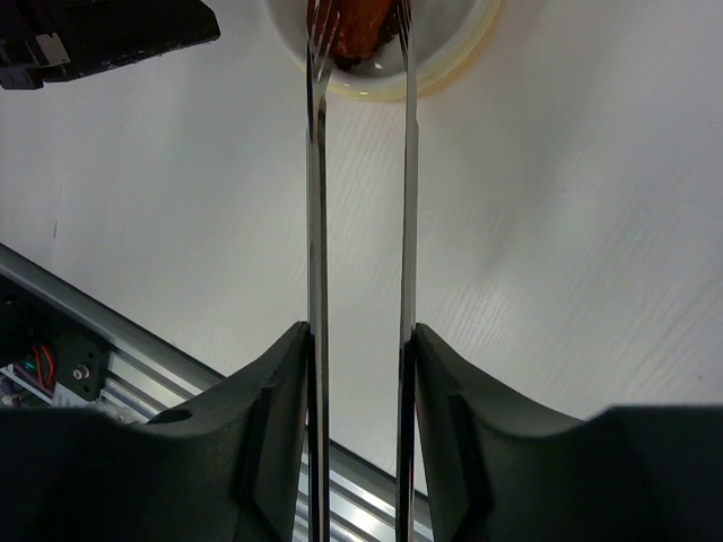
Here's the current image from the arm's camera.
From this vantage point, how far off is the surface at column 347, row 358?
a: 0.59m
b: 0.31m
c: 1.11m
b
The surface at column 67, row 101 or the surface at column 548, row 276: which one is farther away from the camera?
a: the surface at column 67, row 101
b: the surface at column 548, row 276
a
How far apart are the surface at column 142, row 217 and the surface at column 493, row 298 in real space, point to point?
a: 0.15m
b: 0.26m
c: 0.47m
b
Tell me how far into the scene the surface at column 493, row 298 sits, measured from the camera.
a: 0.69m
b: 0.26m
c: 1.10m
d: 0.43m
b
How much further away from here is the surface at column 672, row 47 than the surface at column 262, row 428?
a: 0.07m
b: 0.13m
b
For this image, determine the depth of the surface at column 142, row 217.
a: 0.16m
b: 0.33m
b
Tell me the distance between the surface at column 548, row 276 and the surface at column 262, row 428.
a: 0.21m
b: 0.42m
a
